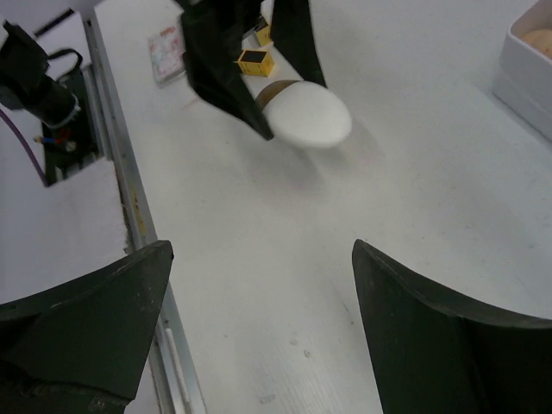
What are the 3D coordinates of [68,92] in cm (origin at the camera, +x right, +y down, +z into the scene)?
(-32.5, -18.7, 52.3)

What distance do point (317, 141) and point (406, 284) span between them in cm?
18.5

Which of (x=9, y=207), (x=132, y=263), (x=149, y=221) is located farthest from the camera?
(x=9, y=207)

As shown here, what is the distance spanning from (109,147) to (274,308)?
1.172 ft

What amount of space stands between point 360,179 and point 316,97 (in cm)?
10.5

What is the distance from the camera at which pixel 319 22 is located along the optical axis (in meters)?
0.450

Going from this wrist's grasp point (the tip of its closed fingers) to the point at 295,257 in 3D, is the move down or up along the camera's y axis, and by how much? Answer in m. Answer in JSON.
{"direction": "down", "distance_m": 0.028}

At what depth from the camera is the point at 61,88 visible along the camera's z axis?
510 mm

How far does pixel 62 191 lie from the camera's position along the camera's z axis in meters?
0.492

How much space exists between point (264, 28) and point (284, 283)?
34.1 centimetres

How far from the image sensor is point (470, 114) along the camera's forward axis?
1.085ft

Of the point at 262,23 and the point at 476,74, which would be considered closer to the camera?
the point at 476,74

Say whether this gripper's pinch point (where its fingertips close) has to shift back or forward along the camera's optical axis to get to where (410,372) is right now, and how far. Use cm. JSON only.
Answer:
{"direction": "back", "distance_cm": 6.2}

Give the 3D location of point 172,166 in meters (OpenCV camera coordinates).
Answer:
(-0.134, -0.058, 0.437)

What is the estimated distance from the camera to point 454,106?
0.339m

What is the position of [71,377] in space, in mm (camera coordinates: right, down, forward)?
(-48, 38, 77)

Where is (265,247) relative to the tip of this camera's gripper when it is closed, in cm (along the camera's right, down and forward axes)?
(-0.5, 2.0, 20.0)

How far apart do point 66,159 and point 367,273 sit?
20.98 inches

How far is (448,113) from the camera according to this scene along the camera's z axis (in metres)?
0.339

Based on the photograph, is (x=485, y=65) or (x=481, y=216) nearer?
(x=481, y=216)

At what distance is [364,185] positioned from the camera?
33.9cm

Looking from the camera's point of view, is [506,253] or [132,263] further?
[506,253]

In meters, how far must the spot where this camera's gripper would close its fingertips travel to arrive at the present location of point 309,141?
0.140

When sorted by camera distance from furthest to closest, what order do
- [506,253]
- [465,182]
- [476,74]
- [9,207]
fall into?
[9,207]
[476,74]
[465,182]
[506,253]

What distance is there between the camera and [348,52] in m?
0.413

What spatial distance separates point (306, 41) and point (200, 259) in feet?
0.783

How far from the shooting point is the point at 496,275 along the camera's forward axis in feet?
0.890
